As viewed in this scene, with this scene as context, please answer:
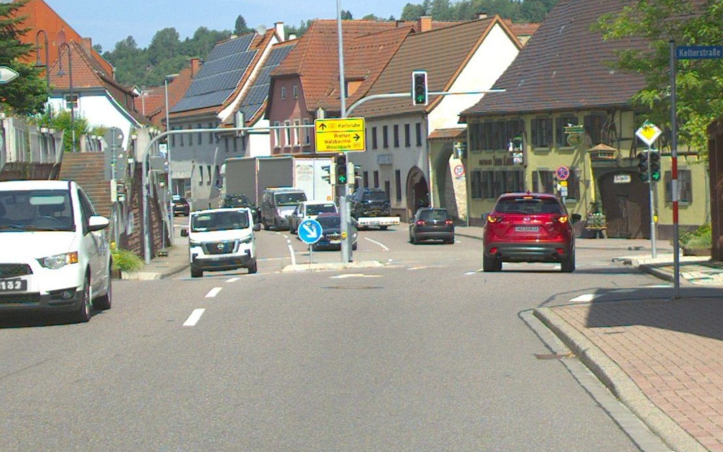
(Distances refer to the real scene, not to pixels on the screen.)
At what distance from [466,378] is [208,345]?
3.73 metres

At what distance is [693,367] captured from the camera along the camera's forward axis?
55.5 feet

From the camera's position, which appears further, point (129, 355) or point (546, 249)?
point (546, 249)

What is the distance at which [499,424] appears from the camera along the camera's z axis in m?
14.0

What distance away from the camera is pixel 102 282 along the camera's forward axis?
2375cm

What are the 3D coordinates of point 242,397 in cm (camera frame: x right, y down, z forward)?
(-82, 118, 1562)

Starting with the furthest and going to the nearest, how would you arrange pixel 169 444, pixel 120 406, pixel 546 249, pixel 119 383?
pixel 546 249 > pixel 119 383 > pixel 120 406 > pixel 169 444

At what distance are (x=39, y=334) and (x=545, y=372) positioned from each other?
7.05m

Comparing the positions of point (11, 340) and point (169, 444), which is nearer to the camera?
point (169, 444)

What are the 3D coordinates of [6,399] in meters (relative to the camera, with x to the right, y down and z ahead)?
(-2.46, 1.19, 15.68)

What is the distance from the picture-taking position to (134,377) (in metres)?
17.2

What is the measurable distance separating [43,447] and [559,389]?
4898mm

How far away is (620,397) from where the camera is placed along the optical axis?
52.2ft

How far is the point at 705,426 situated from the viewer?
44.4 feet

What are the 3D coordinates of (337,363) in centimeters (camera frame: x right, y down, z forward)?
(-20, 112, 1855)

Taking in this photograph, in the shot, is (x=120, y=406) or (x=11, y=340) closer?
(x=120, y=406)

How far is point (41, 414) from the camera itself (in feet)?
47.6

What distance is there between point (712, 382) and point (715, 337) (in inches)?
138

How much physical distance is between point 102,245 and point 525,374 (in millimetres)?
8537

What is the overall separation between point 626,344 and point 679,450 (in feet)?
22.0

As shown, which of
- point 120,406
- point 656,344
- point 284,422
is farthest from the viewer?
point 656,344

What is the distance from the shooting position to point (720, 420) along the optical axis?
45.5 feet

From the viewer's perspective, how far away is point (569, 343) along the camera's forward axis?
20.8m
